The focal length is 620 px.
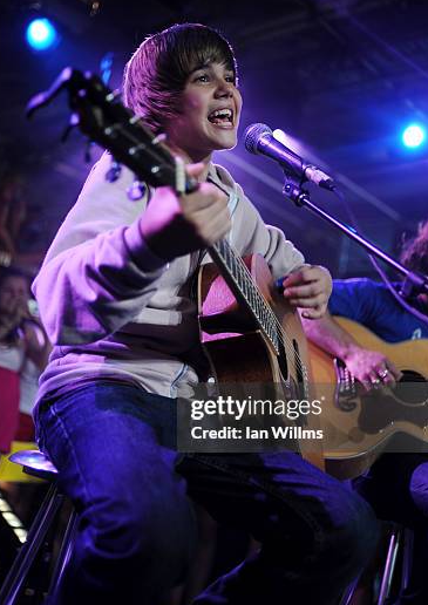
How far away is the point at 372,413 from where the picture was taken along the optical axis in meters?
2.59

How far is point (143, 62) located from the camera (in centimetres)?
211

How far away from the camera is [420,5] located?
5804 mm

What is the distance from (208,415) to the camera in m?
1.79

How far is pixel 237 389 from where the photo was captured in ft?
5.73

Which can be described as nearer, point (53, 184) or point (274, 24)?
point (274, 24)

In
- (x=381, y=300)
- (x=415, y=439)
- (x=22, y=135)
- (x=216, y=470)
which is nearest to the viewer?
(x=216, y=470)

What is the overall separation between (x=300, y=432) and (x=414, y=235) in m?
2.15

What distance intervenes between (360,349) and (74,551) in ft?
5.09

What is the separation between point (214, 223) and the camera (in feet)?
4.40

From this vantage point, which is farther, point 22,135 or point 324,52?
point 22,135

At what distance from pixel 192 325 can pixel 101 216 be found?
0.43 meters

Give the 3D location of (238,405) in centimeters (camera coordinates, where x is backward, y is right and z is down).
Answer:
(-175, 7, 29)

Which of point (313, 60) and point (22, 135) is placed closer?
point (313, 60)

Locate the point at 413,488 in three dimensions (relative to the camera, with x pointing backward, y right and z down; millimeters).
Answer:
(-2437, 784, 731)

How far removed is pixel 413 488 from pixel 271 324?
1052 millimetres

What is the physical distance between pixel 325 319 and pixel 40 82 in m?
6.37

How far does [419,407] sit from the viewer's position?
265 cm

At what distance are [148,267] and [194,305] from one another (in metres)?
0.49

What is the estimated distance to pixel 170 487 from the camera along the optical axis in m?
1.47

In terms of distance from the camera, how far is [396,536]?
252 cm

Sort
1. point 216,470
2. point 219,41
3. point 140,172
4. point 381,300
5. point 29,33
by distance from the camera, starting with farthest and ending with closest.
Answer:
1. point 29,33
2. point 381,300
3. point 219,41
4. point 216,470
5. point 140,172

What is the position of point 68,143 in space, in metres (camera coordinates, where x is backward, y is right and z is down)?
(-9.42, -2.22, -2.42)
